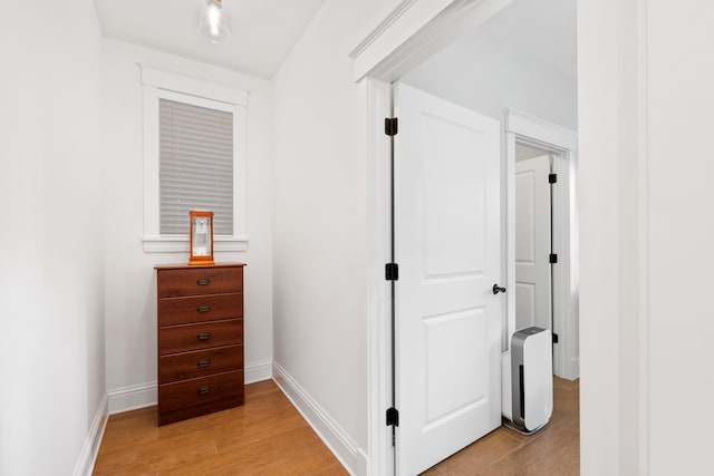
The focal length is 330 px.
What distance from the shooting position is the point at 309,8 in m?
2.15

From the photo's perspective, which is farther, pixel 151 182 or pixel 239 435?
pixel 151 182

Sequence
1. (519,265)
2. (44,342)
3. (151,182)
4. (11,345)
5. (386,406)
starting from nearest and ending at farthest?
(11,345), (44,342), (386,406), (151,182), (519,265)

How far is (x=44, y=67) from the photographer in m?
1.26

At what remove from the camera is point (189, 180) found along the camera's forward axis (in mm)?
2764

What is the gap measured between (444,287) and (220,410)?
192 cm

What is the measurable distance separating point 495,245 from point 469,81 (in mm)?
1084

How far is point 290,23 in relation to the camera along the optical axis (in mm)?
2301

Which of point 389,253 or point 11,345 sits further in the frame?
point 389,253

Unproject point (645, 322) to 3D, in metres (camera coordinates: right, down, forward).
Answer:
(0.61, 0.18, 0.70)

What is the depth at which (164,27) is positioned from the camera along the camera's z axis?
7.66ft

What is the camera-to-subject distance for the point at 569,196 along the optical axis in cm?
289

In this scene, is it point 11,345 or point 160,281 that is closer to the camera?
point 11,345

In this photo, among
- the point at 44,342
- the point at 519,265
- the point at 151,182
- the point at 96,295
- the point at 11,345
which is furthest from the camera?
the point at 519,265

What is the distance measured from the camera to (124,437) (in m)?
2.12

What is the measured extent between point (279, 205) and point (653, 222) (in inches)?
102

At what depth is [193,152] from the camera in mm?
2779

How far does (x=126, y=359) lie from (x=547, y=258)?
3.58m

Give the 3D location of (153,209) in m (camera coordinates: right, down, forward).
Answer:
(-1.62, -0.23, 2.61)

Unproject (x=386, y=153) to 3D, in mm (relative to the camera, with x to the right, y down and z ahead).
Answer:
(150, -430, 1659)

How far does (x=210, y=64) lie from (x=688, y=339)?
334 cm

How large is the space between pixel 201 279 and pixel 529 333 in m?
2.33

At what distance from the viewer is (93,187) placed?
2.05 metres
